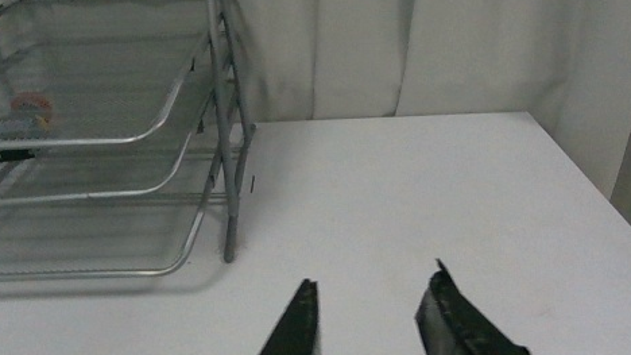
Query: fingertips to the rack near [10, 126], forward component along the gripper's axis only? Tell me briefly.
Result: 32.1 cm from the fingertips.
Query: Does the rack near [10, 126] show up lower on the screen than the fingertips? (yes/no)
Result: No.
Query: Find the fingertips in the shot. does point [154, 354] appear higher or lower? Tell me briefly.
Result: In the shot, point [154, 354] appears lower than the fingertips.
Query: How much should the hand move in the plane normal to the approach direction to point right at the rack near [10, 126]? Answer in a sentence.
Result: Move the gripper 25.3 cm to the left and 12.2 cm down.
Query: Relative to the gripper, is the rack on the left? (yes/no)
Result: Yes
